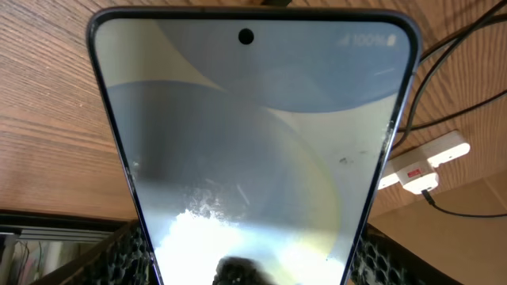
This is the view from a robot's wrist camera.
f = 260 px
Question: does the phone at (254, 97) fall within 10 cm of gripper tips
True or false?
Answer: true

